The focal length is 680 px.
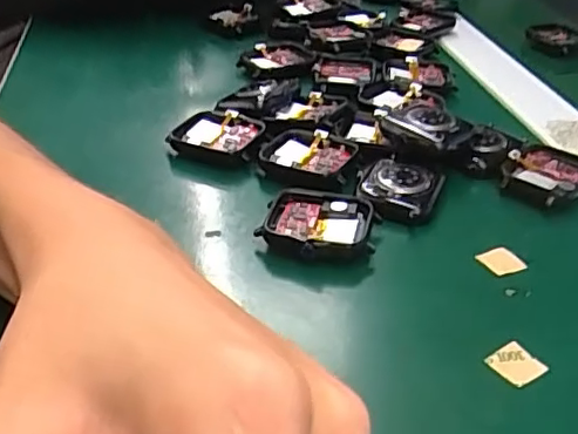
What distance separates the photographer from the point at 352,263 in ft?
0.896

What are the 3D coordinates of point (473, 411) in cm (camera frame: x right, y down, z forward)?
(5.8, 6.1, 21.3)

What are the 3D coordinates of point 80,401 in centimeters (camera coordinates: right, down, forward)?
(-4.3, 3.8, 14.1)

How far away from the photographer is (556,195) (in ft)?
1.001

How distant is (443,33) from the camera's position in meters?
0.498

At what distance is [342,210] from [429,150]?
0.207ft

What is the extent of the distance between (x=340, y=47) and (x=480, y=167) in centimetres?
15.1

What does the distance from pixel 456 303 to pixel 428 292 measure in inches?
0.46

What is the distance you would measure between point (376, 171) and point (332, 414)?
0.195 m

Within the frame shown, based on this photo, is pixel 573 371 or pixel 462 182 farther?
pixel 462 182

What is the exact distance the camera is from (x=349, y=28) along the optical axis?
473mm

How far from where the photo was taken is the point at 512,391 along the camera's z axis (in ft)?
0.724

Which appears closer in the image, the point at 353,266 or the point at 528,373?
the point at 528,373

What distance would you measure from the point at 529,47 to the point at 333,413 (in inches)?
17.78

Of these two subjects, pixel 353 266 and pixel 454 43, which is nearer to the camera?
pixel 353 266

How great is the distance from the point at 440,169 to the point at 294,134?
0.075 metres

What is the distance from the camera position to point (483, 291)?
0.263 meters

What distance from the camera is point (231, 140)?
0.353m

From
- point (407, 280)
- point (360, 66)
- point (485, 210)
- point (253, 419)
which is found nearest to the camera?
point (253, 419)

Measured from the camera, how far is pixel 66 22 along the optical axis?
0.504 meters

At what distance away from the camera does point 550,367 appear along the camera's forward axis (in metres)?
0.227

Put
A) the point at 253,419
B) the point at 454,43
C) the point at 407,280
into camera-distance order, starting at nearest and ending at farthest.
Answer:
the point at 253,419, the point at 407,280, the point at 454,43

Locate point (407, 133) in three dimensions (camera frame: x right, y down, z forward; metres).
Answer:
(0.058, -0.041, 0.333)
